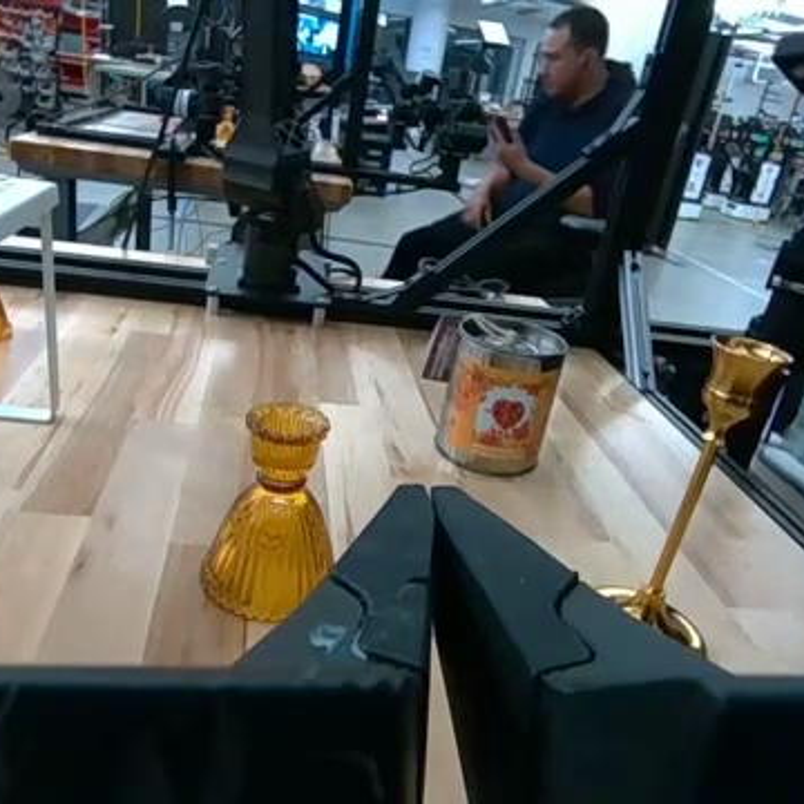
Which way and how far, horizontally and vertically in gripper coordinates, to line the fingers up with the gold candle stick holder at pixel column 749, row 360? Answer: Right by 14.9 cm; down by 2.8 cm
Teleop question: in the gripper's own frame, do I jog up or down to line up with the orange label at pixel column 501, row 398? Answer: Down
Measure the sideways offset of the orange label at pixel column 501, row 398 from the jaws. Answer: Right by 8.0 cm
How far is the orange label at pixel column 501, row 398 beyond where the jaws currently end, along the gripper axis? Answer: About 36.5 cm
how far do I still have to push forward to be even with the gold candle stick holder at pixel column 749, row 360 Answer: About 19.2 cm
